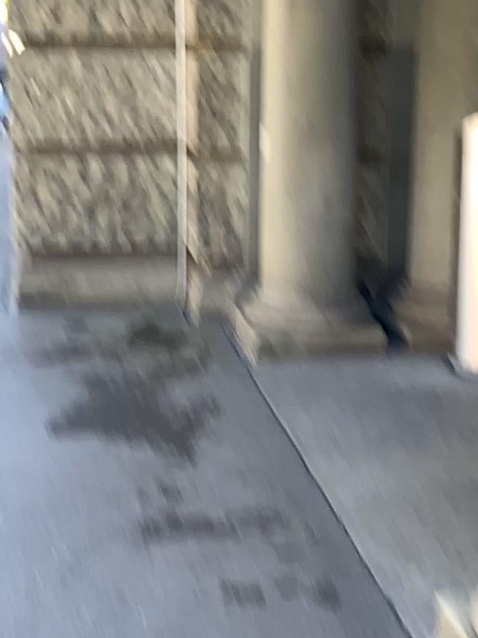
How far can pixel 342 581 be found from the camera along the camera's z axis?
3.12 metres

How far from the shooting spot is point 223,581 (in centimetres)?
313

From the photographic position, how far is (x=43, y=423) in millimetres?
4344

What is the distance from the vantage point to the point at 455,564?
3.20 metres

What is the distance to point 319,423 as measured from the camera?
14.3 feet
